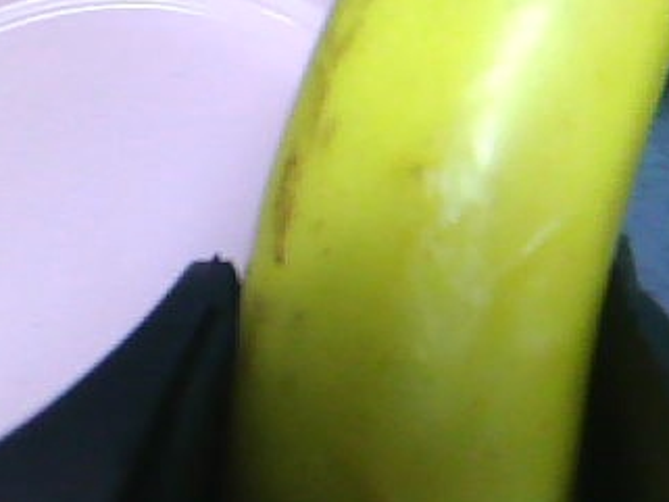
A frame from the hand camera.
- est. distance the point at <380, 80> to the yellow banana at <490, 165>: 0.015 metres
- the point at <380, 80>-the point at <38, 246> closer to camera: the point at <380, 80>
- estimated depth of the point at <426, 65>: 0.102 metres
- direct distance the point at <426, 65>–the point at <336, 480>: 0.042 metres
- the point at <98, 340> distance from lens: 0.258 metres
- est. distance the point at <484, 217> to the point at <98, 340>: 0.176 metres
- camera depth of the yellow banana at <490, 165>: 0.100 metres
